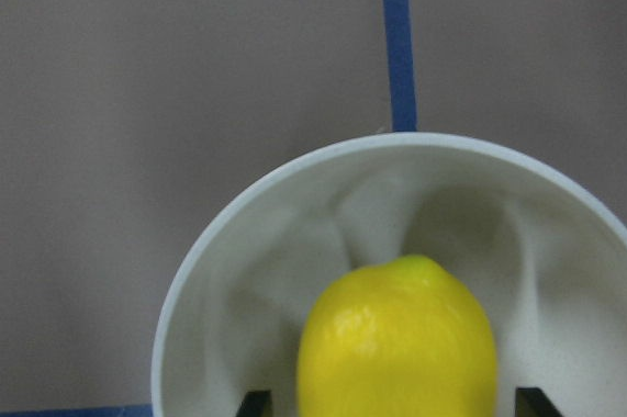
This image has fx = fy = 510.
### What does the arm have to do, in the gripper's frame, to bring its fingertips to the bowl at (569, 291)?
72 millimetres right, 28 millimetres up, 41 millimetres forward

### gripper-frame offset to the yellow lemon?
2 millimetres right, 17 millimetres up, 5 millimetres back

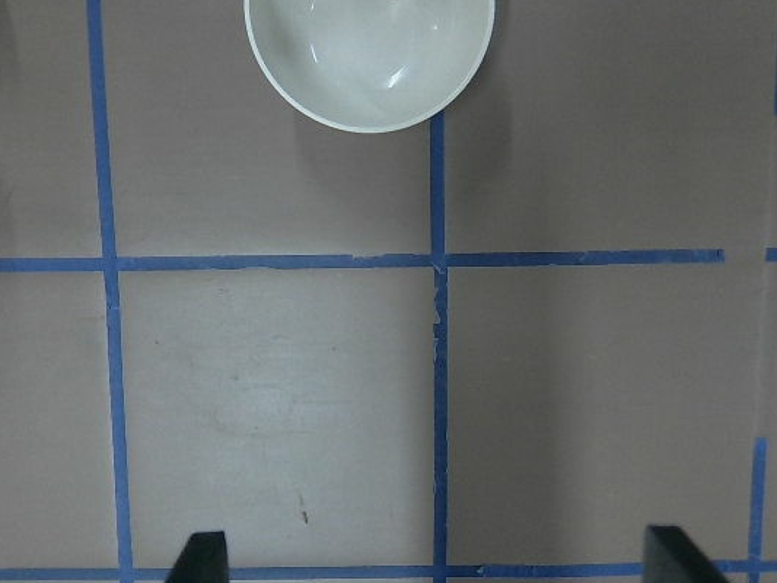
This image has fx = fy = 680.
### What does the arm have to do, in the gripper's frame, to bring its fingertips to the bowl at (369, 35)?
21 millimetres left, 206 millimetres up, 339 millimetres forward

